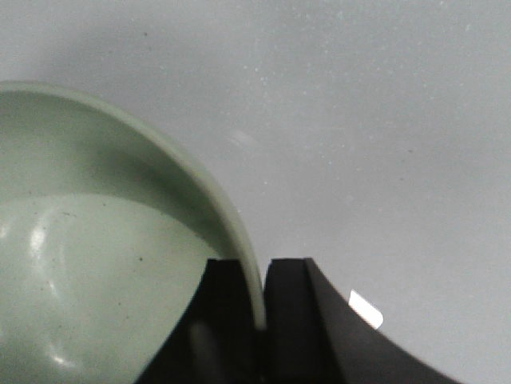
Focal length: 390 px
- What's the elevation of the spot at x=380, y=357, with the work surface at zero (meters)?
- 0.086 metres.
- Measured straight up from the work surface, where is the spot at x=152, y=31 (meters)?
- 0.000 metres.
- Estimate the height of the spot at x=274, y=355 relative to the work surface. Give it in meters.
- 0.083 metres.
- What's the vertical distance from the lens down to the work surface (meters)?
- 0.156 metres.
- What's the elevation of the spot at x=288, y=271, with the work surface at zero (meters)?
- 0.054 metres.
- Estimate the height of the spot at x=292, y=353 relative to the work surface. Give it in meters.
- 0.082 metres.
